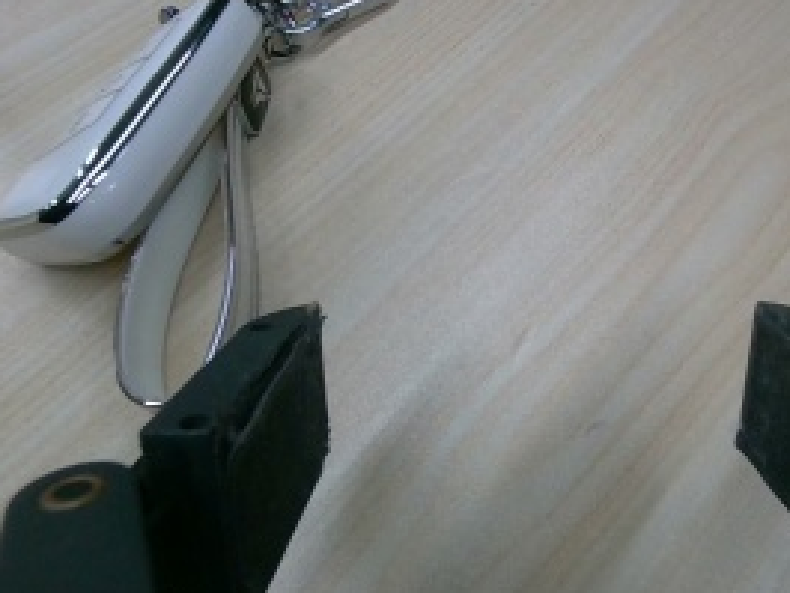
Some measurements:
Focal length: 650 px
<question>Say right or left: which way should the fob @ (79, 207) move to be centred horizontally in this photo?</question>
<answer>right</answer>
<question>Relative to the silver carabiner, is the fob on the left or the right in the image?</question>
<answer>left</answer>
<question>quick one: in the image, would the silver carabiner go down or up to get to the fob?</question>
<answer>down</answer>
